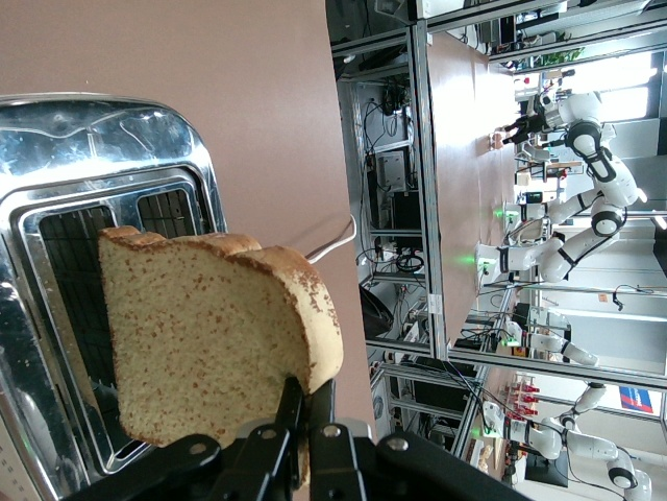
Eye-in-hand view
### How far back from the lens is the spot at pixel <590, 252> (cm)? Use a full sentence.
The range from the camera to the spot at pixel <590, 252> is 167.8 centimeters.

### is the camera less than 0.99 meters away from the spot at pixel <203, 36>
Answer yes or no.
Yes.

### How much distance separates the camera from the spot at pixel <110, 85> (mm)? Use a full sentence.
The distance between the lens and the spot at pixel <110, 85> is 393 millimeters.

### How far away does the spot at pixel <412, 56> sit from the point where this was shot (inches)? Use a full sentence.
The distance between the lens and the spot at pixel <412, 56> is 49.9 inches.

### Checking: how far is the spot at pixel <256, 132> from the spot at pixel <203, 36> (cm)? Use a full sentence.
In the real scene, the spot at pixel <256, 132> and the spot at pixel <203, 36> are separated by 13.7 centimeters, point to point.

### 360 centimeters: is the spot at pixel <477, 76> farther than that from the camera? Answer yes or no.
No.

